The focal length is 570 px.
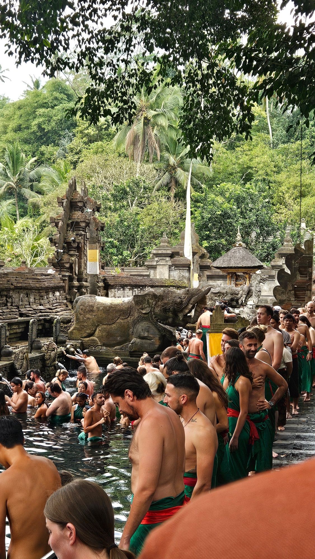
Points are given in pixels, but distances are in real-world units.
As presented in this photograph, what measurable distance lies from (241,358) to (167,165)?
46.2 metres

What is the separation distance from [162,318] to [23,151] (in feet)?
137

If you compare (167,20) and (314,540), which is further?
(167,20)

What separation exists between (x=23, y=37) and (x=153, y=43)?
7.50 feet

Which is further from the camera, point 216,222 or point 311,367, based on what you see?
point 216,222

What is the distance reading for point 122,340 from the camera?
20469 mm

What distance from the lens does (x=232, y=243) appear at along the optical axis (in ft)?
133

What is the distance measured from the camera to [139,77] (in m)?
11.0

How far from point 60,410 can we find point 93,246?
15.6m

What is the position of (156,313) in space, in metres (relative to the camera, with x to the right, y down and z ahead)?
(-0.03, 1.19, 19.92)

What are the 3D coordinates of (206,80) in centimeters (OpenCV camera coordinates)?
(93, -381, 1091)

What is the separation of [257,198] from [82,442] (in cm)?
3288

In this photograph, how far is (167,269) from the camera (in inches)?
1138

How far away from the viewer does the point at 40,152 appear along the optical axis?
187 ft

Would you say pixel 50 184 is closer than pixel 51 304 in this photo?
No

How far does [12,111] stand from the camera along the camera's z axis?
2394 inches

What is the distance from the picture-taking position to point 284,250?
31.1m

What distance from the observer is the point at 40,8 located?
8891 millimetres

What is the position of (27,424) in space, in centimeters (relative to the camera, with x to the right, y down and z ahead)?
(-260, 290, 1141)

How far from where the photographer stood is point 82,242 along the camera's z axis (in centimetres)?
2616

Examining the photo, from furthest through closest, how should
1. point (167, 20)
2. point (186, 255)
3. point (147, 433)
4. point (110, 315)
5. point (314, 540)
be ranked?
point (186, 255) → point (110, 315) → point (167, 20) → point (147, 433) → point (314, 540)

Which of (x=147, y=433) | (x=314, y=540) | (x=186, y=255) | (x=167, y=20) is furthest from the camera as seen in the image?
(x=186, y=255)

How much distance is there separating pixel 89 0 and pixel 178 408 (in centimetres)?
796
